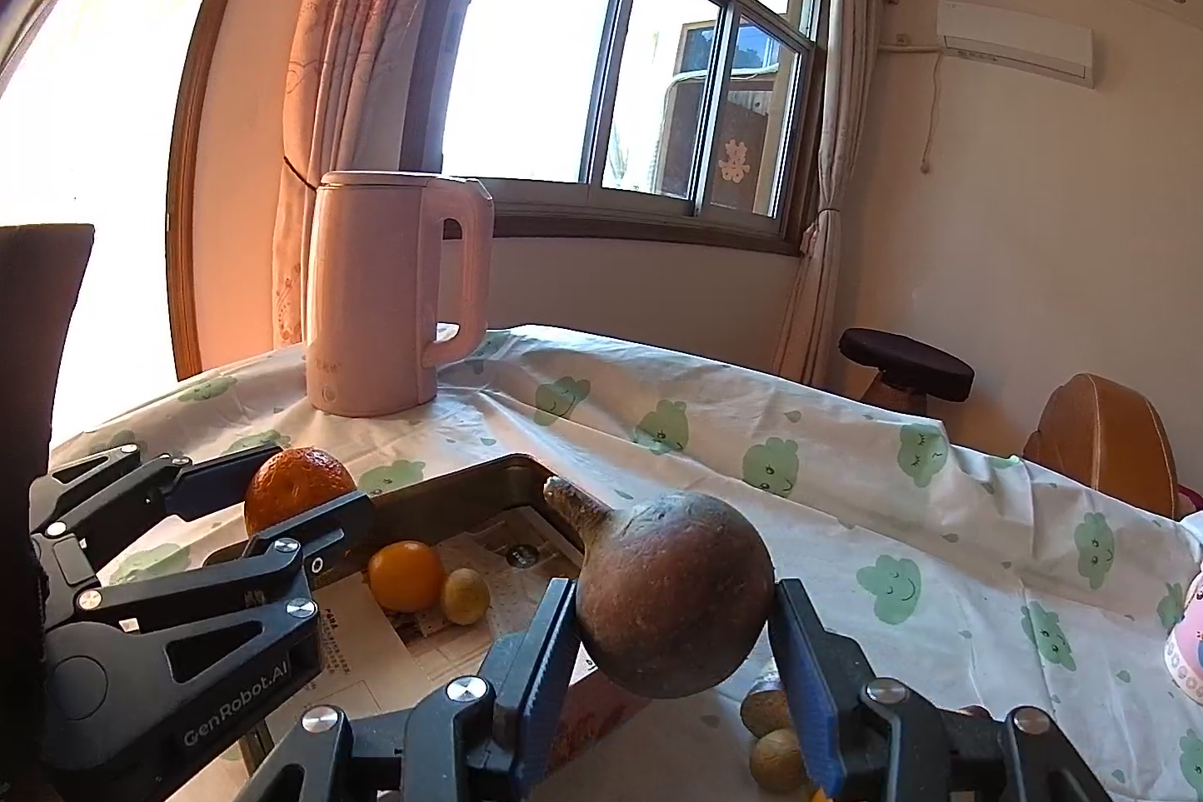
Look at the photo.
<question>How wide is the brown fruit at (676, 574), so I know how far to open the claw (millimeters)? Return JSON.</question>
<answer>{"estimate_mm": 40}</answer>
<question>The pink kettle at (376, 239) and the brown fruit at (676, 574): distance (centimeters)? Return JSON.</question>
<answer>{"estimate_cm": 40}</answer>
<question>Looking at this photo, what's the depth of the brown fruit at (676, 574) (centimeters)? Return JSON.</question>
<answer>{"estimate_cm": 9}</answer>
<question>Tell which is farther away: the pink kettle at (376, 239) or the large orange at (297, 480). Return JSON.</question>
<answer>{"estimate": "pink kettle"}</answer>
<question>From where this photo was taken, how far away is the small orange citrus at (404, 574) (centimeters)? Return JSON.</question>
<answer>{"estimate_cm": 21}</answer>
